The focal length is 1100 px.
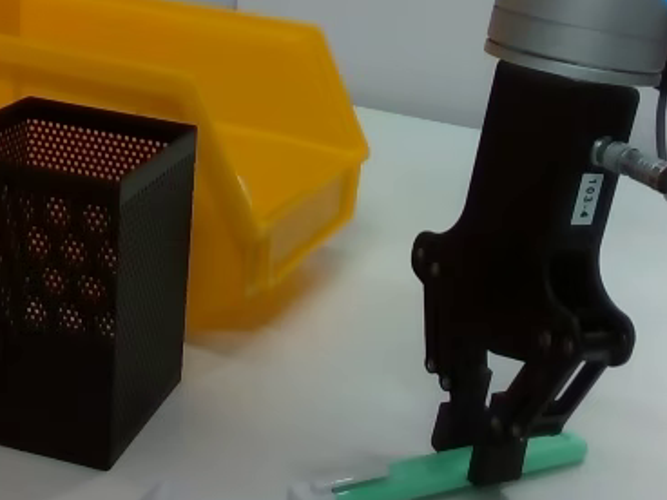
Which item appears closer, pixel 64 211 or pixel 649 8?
pixel 649 8

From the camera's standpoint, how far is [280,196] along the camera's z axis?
0.579 meters

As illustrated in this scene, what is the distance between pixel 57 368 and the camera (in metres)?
0.380

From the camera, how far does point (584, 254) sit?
35.2cm

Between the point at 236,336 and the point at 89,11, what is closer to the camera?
the point at 236,336

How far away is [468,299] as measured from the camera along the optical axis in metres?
0.366

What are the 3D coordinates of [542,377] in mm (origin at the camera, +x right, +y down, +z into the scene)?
(67, 41, 358)

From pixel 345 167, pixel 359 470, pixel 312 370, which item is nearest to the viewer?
pixel 359 470

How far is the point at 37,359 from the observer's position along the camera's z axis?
38.1cm

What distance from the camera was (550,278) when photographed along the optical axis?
0.351 meters

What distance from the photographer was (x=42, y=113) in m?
0.424

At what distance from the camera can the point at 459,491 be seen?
0.405m

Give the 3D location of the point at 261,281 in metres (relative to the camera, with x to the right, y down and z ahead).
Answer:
(-0.031, 0.014, 0.476)

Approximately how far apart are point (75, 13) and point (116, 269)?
0.916 ft

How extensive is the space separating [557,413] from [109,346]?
153 millimetres

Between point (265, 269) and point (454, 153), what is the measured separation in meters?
0.356

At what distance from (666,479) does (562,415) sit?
7.2cm

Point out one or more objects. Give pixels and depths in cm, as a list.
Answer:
- art knife (383, 490): 37.9 cm
- pen holder (58, 281): 36.7 cm
- trash can (95, 64): 45.1 cm
